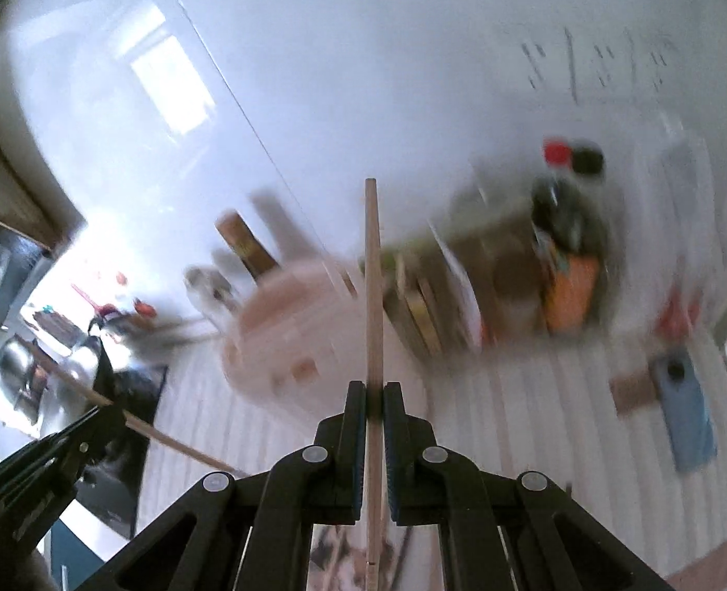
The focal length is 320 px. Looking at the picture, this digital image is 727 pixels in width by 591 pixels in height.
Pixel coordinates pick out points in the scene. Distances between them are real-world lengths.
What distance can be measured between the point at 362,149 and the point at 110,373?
63.1cm

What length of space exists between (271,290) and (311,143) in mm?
166

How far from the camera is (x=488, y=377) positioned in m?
0.362

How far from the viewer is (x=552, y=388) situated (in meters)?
0.322

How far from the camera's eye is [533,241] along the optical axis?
13.04 inches

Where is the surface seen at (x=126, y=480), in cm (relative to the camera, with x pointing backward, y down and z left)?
(-43.5, 36.6, 49.0)

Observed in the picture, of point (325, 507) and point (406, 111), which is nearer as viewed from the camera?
point (325, 507)

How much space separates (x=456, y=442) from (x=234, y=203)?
40.0cm

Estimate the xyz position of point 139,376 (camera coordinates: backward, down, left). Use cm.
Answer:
(-61.5, 18.5, 54.0)

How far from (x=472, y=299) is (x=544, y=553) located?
251 mm

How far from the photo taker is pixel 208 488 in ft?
0.195

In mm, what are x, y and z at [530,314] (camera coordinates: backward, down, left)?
(-315, 19, -181)

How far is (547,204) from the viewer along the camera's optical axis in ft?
0.946

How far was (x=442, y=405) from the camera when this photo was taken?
0.362m

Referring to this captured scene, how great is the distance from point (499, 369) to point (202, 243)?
447 mm

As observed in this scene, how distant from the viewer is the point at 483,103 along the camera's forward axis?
10.60 inches

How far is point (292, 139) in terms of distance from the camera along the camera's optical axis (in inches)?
12.42

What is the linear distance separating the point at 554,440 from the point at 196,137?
21.09 inches

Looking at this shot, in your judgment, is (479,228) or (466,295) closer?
(466,295)

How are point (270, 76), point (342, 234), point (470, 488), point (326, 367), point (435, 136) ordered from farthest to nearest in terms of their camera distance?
point (342, 234) > point (435, 136) > point (270, 76) > point (326, 367) > point (470, 488)

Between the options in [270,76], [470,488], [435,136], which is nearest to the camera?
[470,488]

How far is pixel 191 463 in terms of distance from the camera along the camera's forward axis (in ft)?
1.387

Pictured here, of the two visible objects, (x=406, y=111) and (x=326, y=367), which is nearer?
(x=326, y=367)
